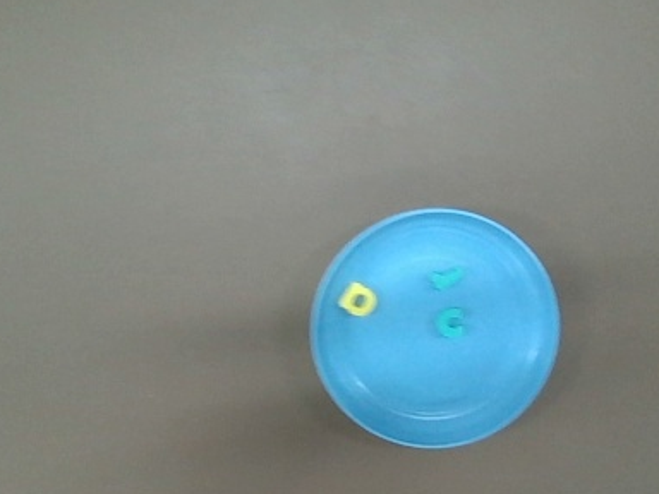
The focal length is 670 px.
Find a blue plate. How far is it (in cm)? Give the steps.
Position in the image: (435, 313)
Opposite edges: (311, 328), (558, 328)
Apparent size = 558 − 311 = 247 px
Real size ≈ 19.8 cm
Depth = focal length × real size / apparent size = 670 × 19.8 / 247 = 53.7 cm
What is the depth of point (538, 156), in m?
0.529
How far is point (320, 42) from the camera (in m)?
0.512
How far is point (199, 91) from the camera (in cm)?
52.0
